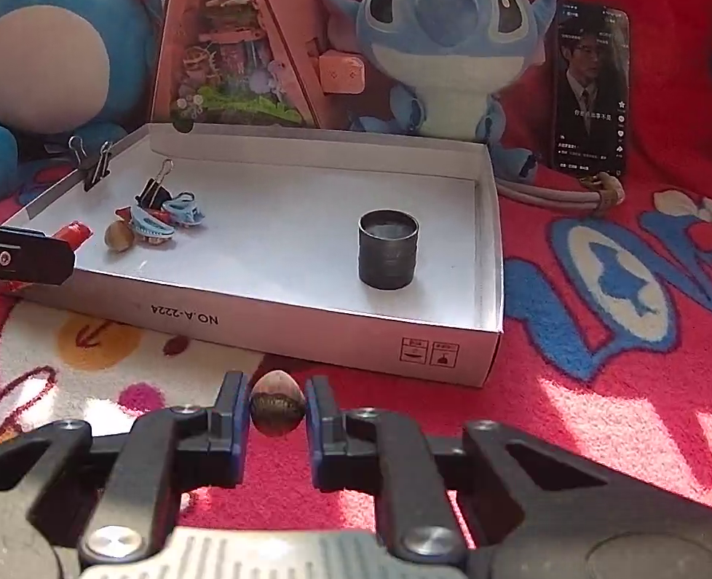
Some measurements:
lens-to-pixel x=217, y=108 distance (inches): 17.7
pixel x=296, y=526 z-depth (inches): 7.6
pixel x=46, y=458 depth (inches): 2.8
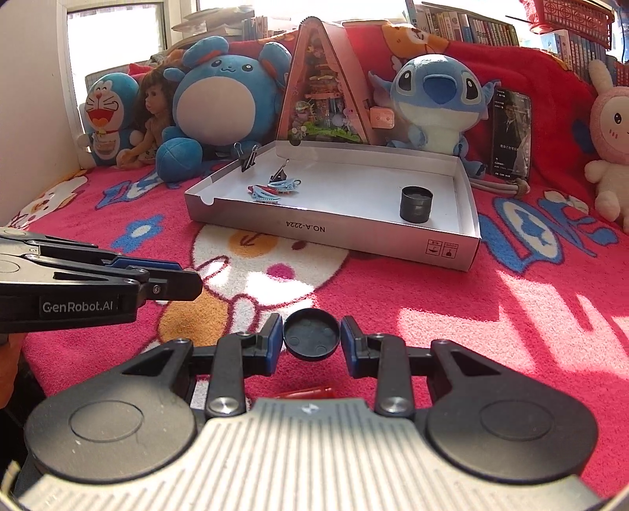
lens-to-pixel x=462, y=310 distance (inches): 7.6
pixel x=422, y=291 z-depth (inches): 8.4
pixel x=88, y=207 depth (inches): 15.4
